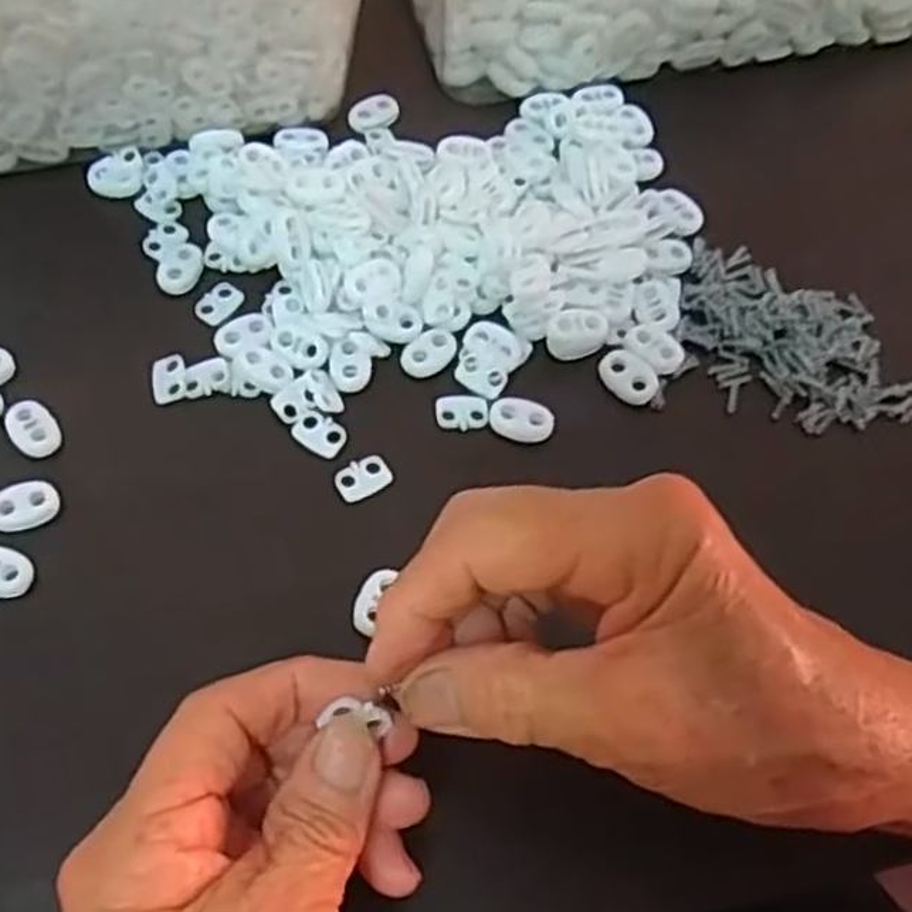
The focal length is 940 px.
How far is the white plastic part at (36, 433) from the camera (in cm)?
32.8
